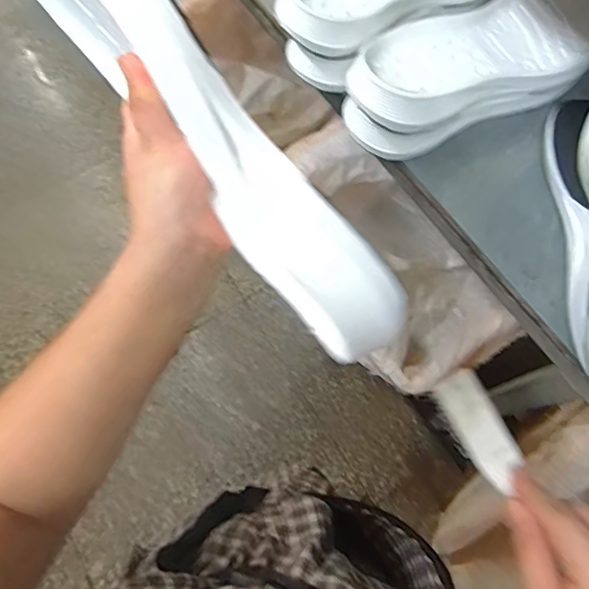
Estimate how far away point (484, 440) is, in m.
0.331
